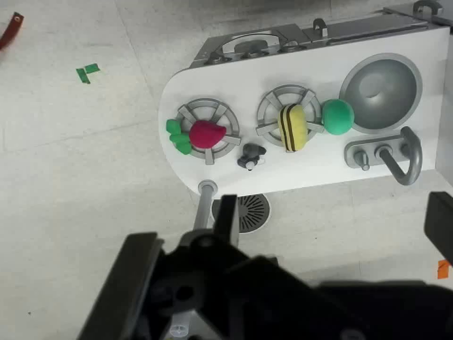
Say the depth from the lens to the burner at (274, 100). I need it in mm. 660 millimetres
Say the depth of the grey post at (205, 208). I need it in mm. 735 millimetres
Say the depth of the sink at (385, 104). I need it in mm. 700 millimetres
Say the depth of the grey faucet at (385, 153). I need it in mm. 715 millimetres
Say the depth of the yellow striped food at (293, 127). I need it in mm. 640 millimetres
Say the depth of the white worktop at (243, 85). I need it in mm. 671 millimetres
